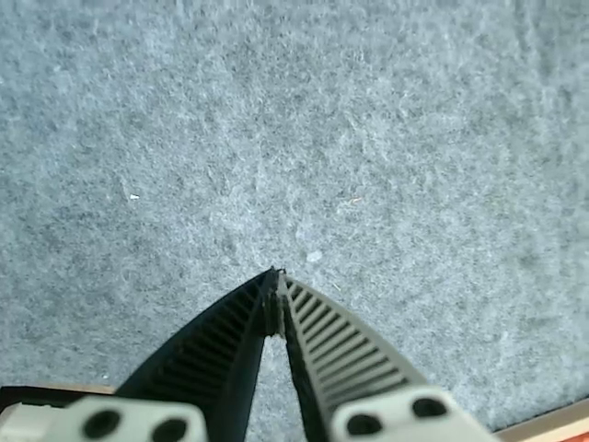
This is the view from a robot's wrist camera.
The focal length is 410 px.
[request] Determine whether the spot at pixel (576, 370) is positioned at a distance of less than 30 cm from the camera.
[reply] yes
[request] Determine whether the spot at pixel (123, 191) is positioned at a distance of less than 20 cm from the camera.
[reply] yes
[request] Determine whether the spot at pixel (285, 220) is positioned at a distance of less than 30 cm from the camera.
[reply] yes
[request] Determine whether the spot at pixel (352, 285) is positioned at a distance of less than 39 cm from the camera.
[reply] yes
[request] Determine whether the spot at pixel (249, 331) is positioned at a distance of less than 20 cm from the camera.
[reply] yes
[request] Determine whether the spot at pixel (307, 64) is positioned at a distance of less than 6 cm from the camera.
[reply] no
